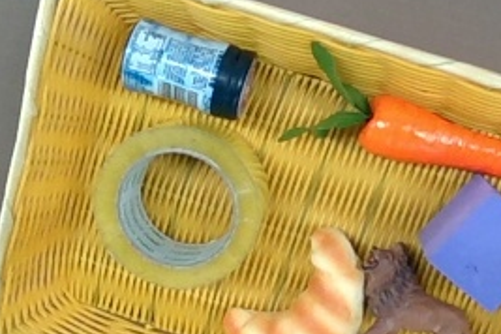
**teleop here, will the tape near (152, 256) fit between the pads at 6.4 centimetres open? Write 1 for yes and 0 for no.**
0

